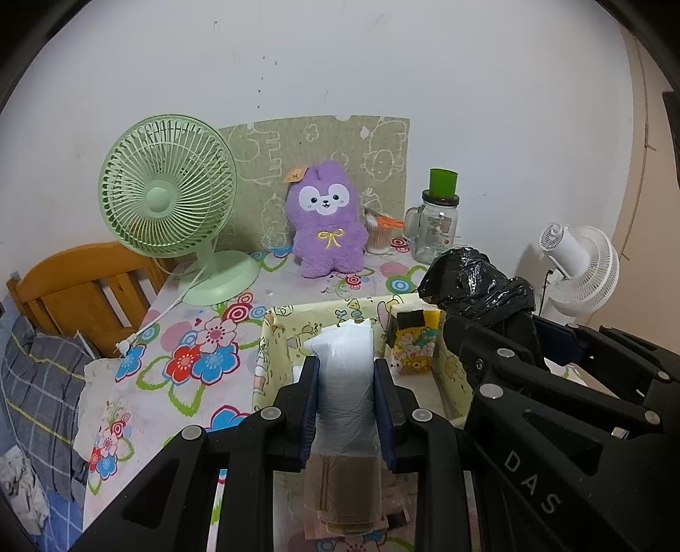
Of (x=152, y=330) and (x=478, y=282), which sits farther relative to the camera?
(x=152, y=330)

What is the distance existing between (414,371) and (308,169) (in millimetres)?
402

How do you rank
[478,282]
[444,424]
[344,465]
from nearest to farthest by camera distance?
[444,424]
[344,465]
[478,282]

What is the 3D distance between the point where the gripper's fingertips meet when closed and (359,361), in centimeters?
2.5

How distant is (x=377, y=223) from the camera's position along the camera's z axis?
1.640 feet

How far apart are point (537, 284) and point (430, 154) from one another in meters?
0.660

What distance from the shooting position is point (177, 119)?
0.713 ft

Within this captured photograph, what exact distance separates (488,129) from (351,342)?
0.643 meters

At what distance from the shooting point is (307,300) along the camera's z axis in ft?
1.387

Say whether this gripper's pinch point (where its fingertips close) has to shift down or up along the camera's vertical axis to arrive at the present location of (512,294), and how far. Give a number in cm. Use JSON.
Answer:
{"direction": "up", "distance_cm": 3.6}

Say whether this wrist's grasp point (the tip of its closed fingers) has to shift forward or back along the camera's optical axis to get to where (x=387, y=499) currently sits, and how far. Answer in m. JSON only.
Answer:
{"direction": "forward", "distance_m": 0.055}

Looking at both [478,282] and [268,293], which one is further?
[268,293]

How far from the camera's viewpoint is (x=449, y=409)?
0.242 metres

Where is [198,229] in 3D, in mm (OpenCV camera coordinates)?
(-204, -95, 319)

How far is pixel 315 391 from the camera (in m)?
0.095

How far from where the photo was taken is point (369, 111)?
0.423 m

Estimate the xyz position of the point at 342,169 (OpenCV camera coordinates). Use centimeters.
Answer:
(-0.1, -25.2, 47.3)

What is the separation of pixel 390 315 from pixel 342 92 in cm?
43.8

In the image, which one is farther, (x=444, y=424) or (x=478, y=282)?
(x=478, y=282)

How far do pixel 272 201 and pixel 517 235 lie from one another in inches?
27.29

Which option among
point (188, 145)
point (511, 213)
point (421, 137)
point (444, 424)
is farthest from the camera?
point (511, 213)

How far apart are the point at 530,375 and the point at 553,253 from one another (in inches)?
27.14

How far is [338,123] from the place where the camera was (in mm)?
433

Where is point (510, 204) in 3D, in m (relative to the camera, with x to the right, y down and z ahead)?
(0.467, -0.258, 0.586)

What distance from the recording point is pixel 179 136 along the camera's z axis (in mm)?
231

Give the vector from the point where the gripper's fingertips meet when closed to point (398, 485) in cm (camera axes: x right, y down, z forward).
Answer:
(5.3, 14.4, 6.6)

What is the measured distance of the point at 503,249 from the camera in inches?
26.55
